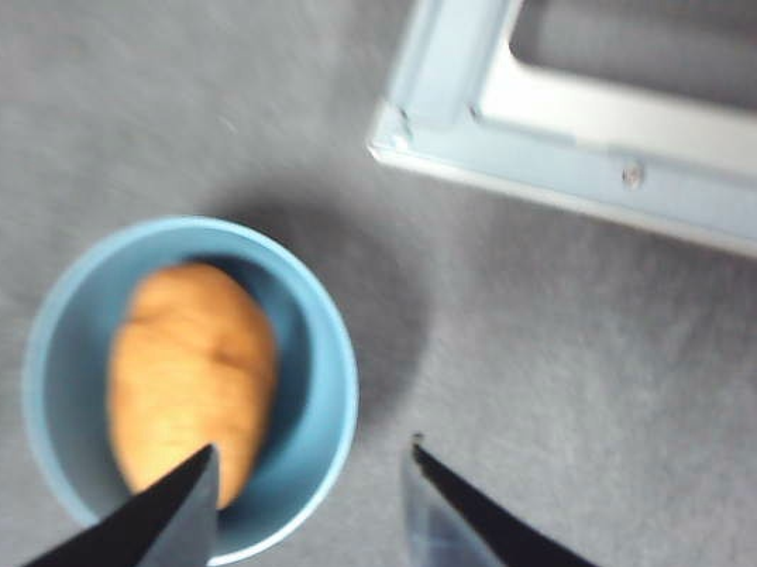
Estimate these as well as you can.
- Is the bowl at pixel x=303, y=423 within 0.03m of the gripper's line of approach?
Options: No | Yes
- No
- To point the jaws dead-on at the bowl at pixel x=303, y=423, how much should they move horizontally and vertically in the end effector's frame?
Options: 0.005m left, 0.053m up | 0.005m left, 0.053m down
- 0.005m left, 0.053m down
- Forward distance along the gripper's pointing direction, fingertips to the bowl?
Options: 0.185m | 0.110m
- 0.110m
